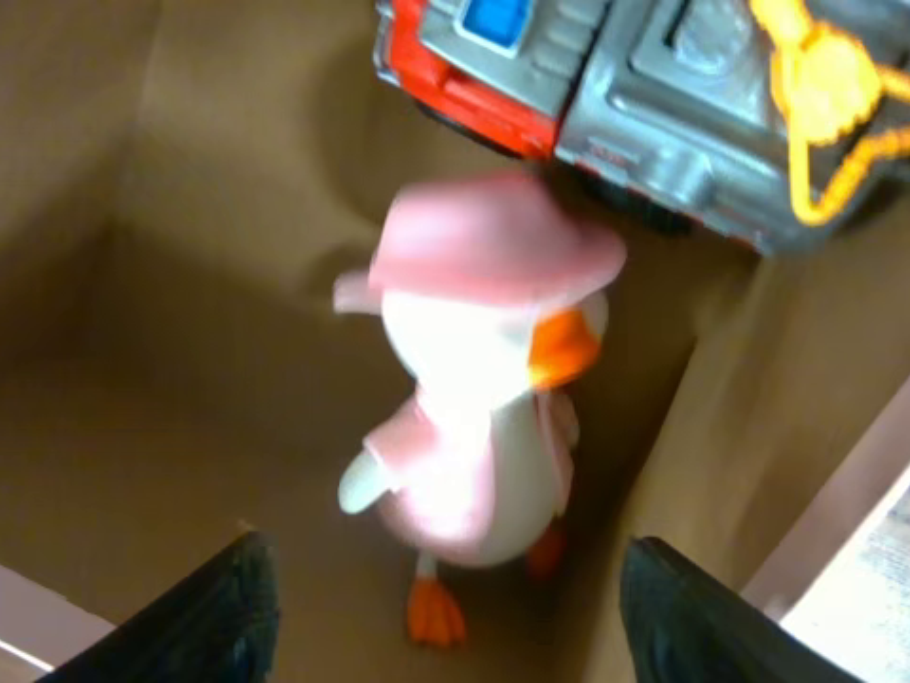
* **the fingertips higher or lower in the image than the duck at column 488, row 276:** lower
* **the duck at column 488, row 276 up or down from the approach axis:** up
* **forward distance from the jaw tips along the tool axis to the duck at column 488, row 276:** 5.3 centimeters
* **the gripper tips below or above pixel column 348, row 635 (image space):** above
